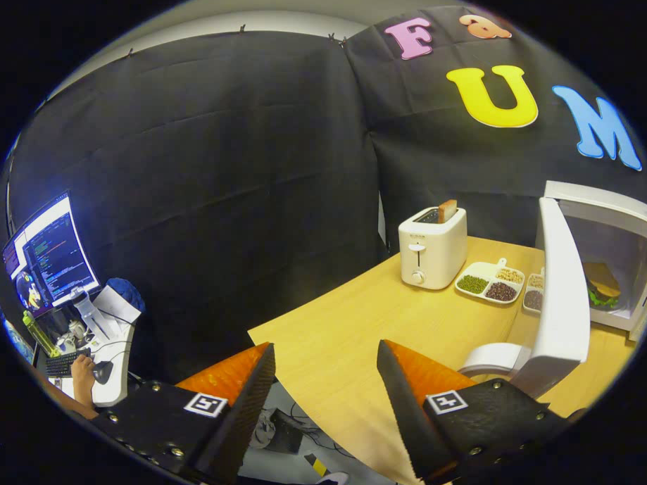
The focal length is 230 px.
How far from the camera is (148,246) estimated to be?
58.5 centimetres

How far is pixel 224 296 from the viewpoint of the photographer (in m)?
0.751

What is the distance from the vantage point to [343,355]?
0.354 meters

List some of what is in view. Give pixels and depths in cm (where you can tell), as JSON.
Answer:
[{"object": "wooden table", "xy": [363, 324], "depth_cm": 43.0}, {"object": "food", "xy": [602, 285]}, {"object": "white toaster", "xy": [432, 248], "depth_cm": 43.3}, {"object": "microwave door", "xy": [564, 288]}, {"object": "white tray", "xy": [490, 280], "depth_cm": 42.7}, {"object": "lit screen", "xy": [50, 257]}]

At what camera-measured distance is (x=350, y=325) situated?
436 mm

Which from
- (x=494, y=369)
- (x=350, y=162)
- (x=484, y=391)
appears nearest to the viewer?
(x=484, y=391)

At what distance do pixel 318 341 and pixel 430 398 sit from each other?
1.237 feet

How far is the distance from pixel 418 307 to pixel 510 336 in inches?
8.40

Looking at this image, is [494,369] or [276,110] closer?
[494,369]

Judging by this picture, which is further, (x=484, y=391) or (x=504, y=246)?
(x=504, y=246)

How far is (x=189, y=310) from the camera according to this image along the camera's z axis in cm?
68.8

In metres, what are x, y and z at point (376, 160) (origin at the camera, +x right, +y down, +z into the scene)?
(0.235, -0.430, 0.965)

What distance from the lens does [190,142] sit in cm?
58.5

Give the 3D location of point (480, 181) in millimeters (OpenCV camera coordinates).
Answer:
(548, -254, 649)

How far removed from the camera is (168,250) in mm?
625

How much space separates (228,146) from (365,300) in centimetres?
67.9

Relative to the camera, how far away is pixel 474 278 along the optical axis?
1.503 ft

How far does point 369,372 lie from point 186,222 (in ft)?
2.253
